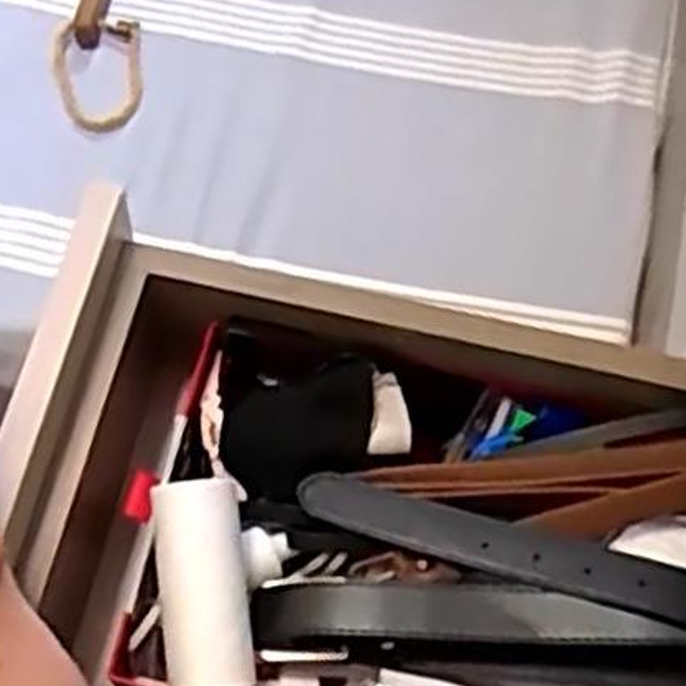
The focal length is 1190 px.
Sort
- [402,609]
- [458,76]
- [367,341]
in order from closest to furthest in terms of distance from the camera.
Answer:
[402,609] < [367,341] < [458,76]

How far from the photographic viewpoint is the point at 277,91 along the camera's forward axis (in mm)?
955

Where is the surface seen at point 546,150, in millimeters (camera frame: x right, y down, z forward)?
(152, -145, 927)

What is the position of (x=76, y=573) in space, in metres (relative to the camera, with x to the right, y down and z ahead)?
(-0.143, 0.124, 0.627)

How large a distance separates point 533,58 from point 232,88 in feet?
0.765

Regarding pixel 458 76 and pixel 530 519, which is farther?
pixel 458 76

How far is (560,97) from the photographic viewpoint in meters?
0.928

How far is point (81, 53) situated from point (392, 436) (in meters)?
0.470

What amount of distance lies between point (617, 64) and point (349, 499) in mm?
476

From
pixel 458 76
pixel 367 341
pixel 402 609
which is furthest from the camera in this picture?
pixel 458 76

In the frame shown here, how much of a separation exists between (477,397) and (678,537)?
12.0cm

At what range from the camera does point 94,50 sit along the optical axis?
3.018 feet

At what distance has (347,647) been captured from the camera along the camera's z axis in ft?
1.888

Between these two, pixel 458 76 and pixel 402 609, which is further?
pixel 458 76

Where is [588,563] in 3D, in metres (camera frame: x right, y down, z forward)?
(0.113, 0.103, 0.572)

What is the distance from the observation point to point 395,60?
0.954 meters

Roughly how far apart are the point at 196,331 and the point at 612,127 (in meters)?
0.417

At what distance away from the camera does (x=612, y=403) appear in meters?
0.619

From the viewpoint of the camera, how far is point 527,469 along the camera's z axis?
601 mm

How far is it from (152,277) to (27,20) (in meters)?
0.424

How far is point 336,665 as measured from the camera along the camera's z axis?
592mm

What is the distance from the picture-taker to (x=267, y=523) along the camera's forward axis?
609 mm
